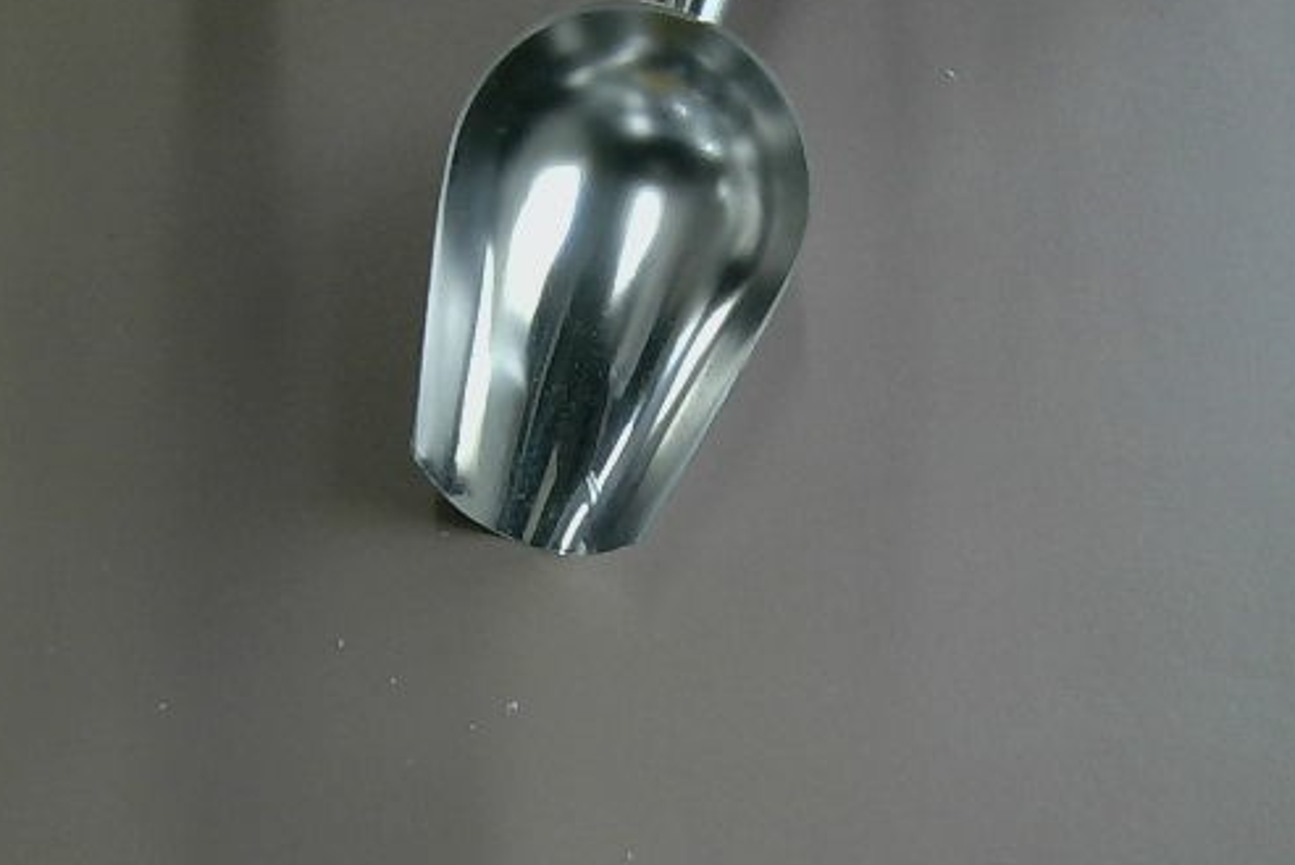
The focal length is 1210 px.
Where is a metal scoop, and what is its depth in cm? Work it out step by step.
Position in the image: (602, 319)
Edge pixels: (580, 554), (648, 3)
Size in the image = √((648 − 580)² + (554 − 3)²) = 555 px
Actual size ≈ 14.6 cm
Depth = focal length × actual size ÷ size in the image = 1210 × 14.6 ÷ 555 = 31.8 cm
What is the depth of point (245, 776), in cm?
35.0
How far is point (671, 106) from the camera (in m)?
0.33
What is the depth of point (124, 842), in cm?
34.8
